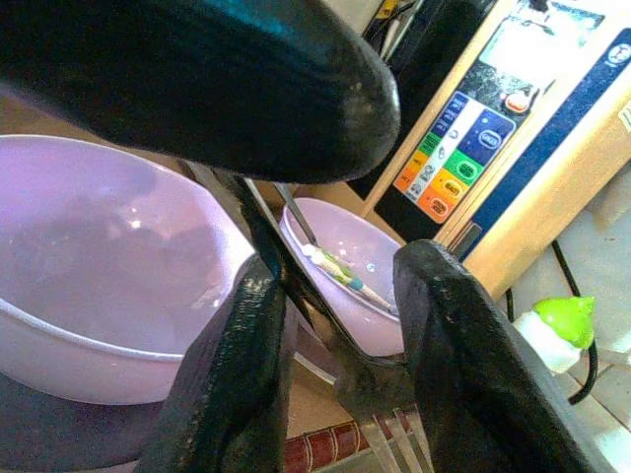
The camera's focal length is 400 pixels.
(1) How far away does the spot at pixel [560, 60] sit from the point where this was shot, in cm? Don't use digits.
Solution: twenty-nine centimetres
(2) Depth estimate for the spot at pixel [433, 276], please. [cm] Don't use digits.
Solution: eight centimetres
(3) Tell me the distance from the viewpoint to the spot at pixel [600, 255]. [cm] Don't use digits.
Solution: thirty-nine centimetres
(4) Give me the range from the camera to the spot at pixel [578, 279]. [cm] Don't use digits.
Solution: forty centimetres
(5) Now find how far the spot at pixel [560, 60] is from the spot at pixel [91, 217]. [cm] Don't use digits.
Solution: thirty-three centimetres
